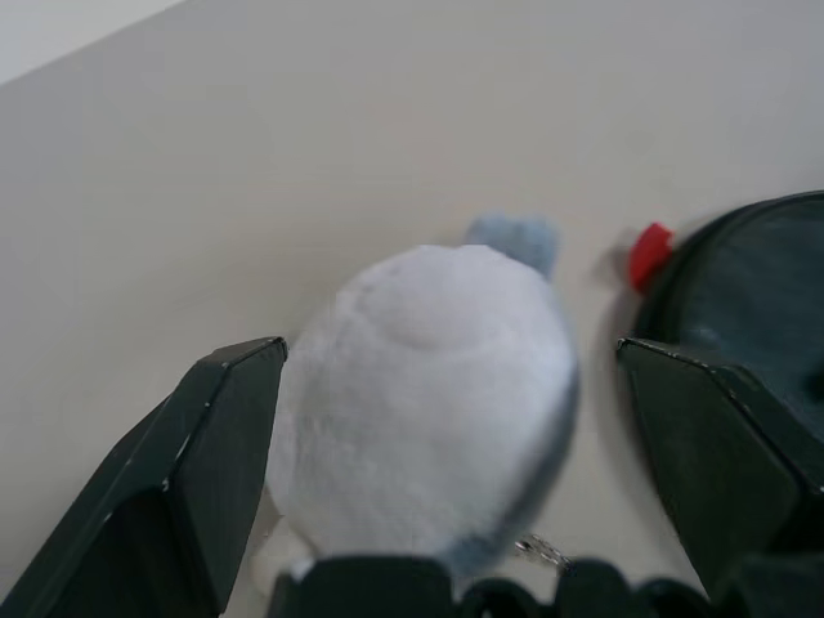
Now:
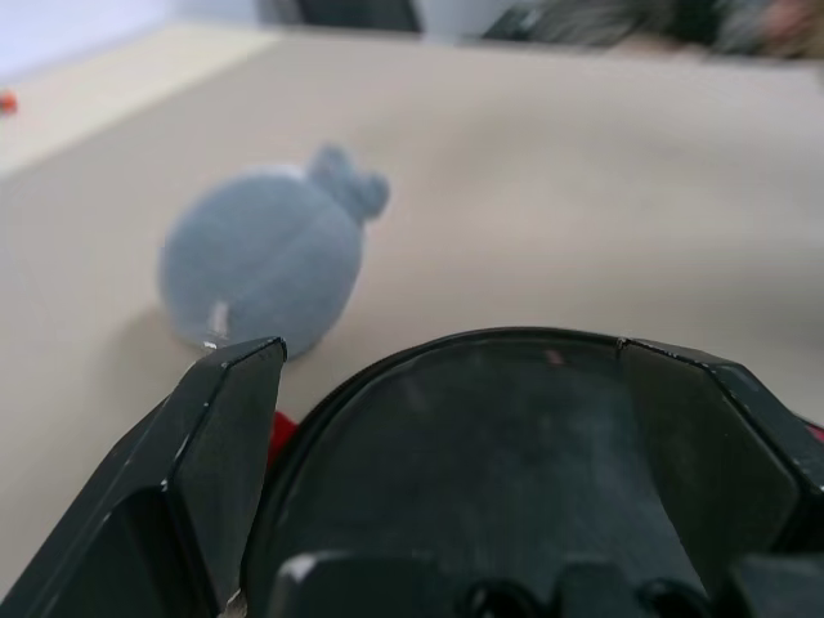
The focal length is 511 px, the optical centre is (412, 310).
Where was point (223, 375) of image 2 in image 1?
on the gripper
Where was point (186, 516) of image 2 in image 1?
on the gripper
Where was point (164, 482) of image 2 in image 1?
on the gripper
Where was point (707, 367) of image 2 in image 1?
on the gripper
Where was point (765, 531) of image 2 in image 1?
on the gripper
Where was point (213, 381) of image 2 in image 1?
on the gripper
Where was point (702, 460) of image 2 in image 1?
on the gripper
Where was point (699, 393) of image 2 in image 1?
on the gripper
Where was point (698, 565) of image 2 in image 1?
on the gripper
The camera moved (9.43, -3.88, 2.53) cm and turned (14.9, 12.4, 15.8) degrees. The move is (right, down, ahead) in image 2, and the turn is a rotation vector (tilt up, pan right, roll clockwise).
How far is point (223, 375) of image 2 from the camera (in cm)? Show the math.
Same point in image 1: it moves with the camera, so can't triangulate
Depth by eye ≈ 7.5 cm
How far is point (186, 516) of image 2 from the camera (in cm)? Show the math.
Same point in image 1: it moves with the camera, so can't triangulate
Depth by eye ≈ 6.2 cm
